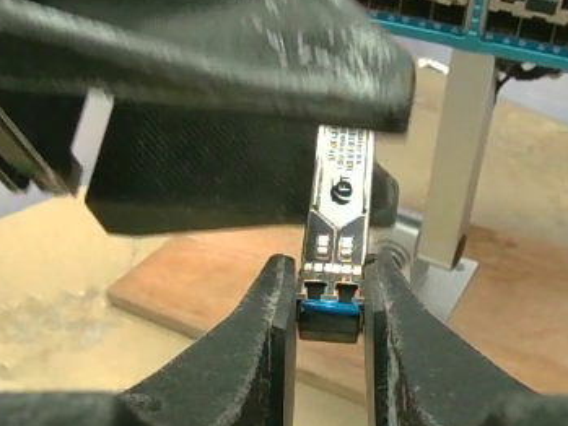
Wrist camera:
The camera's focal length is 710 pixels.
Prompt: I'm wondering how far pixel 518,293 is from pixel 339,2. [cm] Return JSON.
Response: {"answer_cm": 46.2}

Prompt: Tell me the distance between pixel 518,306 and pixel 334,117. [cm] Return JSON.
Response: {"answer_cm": 45.3}

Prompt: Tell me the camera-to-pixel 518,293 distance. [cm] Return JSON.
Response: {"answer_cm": 54.6}

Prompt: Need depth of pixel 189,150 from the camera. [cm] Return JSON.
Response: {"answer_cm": 17.2}

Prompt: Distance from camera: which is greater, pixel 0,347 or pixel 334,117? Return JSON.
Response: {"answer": "pixel 0,347"}

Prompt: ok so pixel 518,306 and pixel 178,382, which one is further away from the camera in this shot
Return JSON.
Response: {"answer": "pixel 518,306"}

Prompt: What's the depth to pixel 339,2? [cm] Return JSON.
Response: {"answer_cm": 13.1}

